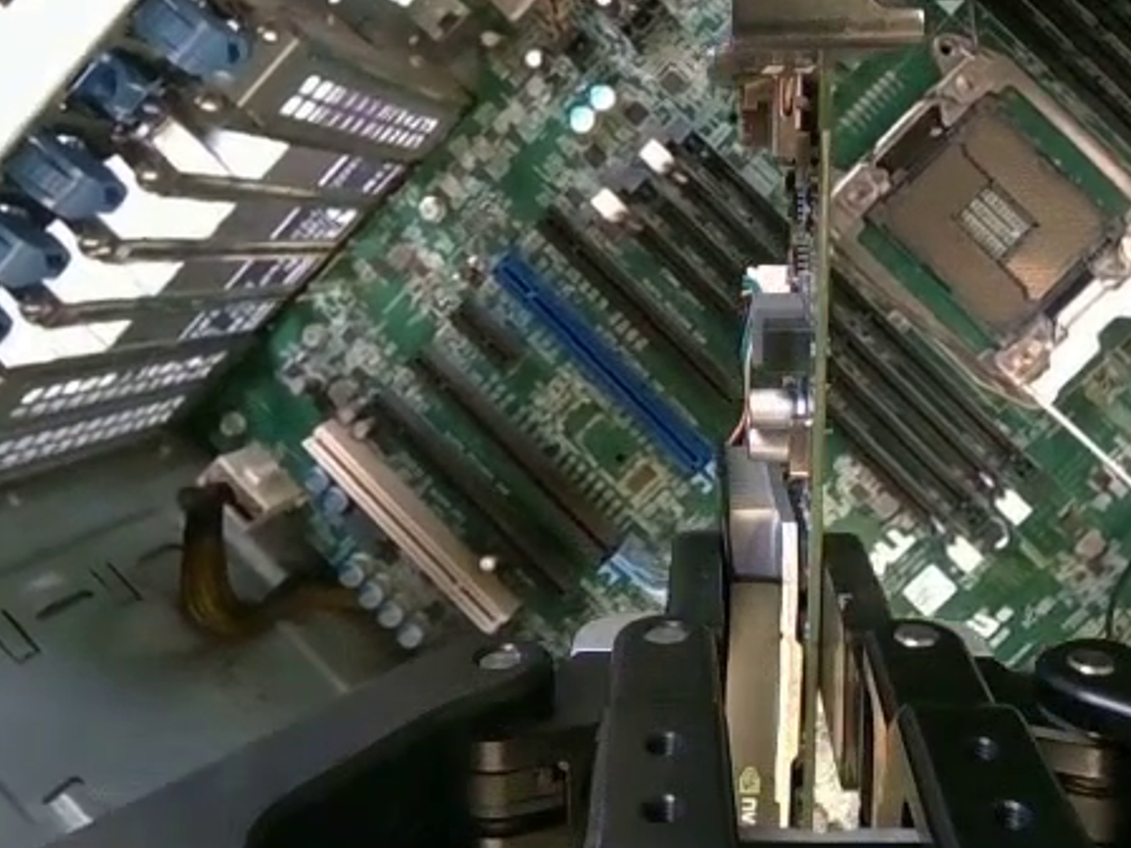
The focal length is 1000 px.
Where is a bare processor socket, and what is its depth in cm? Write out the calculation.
Position in the image: (995, 215)
Endpoints: (894, 130), (1108, 322)
Span in the image = sqrt((1108 - 894)^2 + (322 - 130)^2) = 288 px
True span ≈ 8.5 cm
Distance = focal length * true span / span in the image = 1000 * 8.5 / 288 = 29.5 cm
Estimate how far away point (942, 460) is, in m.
0.305
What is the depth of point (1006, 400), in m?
0.301
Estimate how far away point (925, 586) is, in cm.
30.8
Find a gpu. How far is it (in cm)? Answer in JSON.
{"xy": [783, 339], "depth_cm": 15.4}
